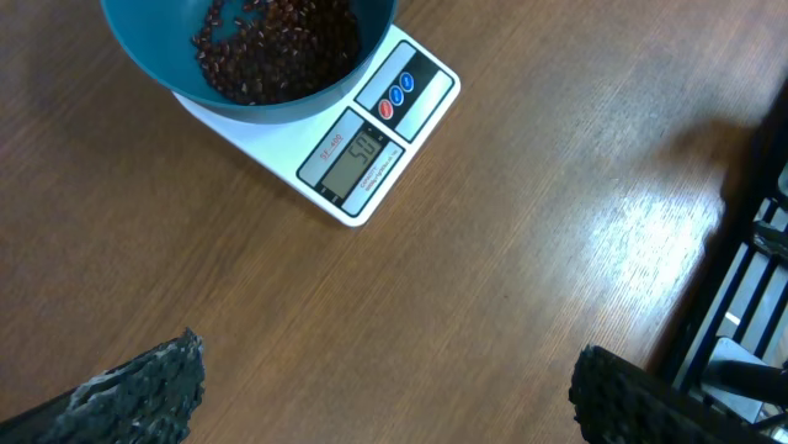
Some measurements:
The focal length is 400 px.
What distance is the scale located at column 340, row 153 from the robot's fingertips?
228 mm.
